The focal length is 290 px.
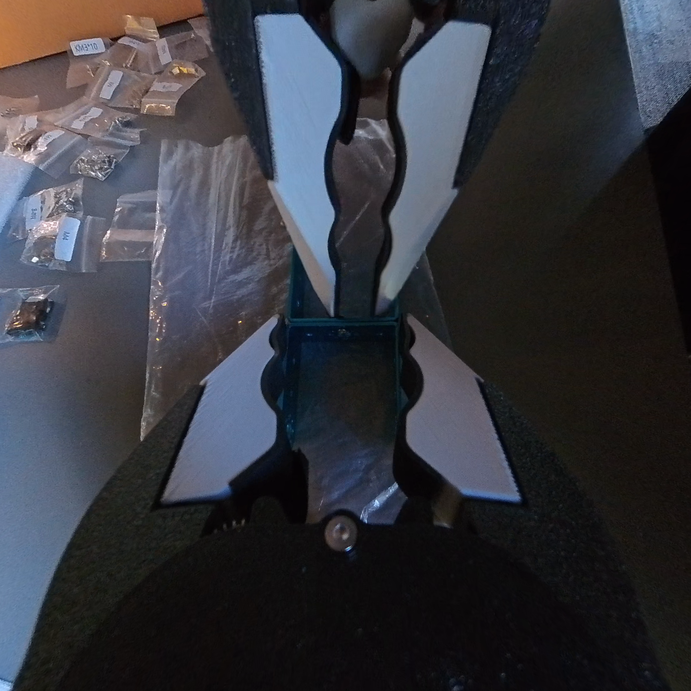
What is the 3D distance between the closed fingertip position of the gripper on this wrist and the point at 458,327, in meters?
0.064

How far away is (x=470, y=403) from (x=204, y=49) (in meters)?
0.371

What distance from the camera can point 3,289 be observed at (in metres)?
0.200

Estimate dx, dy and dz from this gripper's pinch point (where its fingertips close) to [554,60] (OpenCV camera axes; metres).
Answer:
(0.155, -0.196, 0.062)

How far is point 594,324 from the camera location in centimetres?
15.5

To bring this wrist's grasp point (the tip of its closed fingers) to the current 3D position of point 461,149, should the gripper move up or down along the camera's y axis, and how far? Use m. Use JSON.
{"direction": "up", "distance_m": 0.051}

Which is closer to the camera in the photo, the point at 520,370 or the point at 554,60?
the point at 520,370

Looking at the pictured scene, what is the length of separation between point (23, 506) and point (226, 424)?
6.85 inches

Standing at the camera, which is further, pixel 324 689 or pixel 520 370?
pixel 520 370

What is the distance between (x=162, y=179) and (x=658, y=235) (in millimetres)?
327

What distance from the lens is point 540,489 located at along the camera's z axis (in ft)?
0.205

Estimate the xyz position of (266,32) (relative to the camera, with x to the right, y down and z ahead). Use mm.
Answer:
(-23, -89, 83)

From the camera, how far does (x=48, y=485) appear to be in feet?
0.517

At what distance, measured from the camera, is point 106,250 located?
0.665 ft

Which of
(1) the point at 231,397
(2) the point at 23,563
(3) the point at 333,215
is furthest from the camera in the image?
(2) the point at 23,563

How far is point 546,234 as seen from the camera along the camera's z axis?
0.173 metres

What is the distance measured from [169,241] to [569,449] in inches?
10.46

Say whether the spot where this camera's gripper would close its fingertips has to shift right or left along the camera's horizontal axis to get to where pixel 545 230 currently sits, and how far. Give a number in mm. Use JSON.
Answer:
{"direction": "right", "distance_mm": 120}

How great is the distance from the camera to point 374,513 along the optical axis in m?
0.138

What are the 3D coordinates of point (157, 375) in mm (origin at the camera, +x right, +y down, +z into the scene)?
(-111, 18, 171)

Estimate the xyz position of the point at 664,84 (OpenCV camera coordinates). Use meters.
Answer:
(1.286, -1.054, 1.170)

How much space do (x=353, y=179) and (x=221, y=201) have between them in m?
0.095

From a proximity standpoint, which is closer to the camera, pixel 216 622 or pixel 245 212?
pixel 216 622

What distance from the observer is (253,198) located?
0.670 feet

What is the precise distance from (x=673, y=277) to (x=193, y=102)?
358mm

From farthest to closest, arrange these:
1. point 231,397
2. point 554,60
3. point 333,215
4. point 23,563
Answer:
1. point 554,60
2. point 23,563
3. point 333,215
4. point 231,397

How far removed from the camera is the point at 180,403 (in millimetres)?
83
